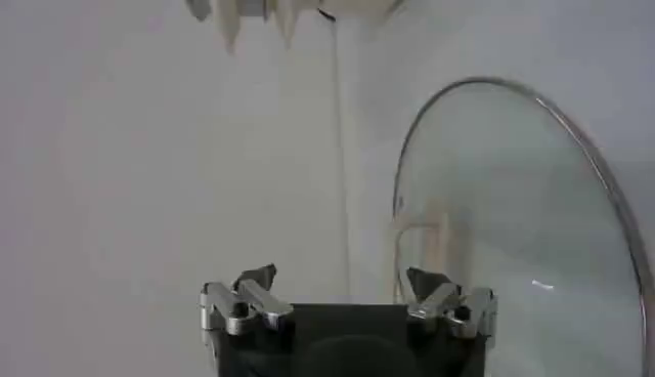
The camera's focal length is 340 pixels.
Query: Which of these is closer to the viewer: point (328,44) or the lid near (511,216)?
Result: the lid near (511,216)
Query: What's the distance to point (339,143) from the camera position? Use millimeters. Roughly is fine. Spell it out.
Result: six hundred ninety-six millimetres
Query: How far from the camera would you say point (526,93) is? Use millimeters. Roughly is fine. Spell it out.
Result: two hundred nine millimetres
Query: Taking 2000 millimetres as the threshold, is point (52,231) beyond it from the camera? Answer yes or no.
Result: no
